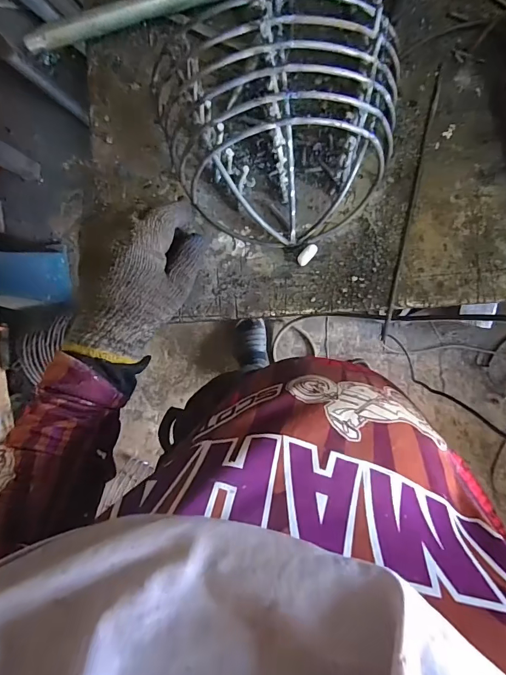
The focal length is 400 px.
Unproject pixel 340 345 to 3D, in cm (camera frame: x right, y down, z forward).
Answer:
(28.1, 2.3, 129.0)

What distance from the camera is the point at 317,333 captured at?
4.200 feet

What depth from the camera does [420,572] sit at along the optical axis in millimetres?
206

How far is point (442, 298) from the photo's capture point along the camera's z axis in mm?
402

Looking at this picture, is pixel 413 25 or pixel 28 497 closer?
pixel 28 497

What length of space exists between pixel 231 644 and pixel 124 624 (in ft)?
0.13

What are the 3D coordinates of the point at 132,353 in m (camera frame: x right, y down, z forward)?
(-0.110, 0.014, 0.365)

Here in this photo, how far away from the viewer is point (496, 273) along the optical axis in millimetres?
399

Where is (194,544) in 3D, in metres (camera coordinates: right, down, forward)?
(-0.024, 0.085, 0.172)

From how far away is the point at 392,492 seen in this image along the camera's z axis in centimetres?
25.3

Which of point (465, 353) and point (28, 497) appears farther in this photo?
point (465, 353)

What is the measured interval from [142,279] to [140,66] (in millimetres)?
245

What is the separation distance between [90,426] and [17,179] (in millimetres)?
1277

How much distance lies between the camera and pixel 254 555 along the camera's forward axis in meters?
0.17

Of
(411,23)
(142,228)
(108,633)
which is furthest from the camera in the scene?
(411,23)

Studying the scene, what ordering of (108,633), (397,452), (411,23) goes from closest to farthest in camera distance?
(108,633), (397,452), (411,23)

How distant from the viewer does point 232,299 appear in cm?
41.0

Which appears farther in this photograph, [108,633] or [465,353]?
[465,353]

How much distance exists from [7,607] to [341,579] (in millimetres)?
128

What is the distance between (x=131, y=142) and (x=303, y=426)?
0.34 meters

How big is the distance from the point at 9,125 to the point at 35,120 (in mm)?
92

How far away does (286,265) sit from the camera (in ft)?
1.34

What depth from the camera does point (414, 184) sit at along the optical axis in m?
0.40
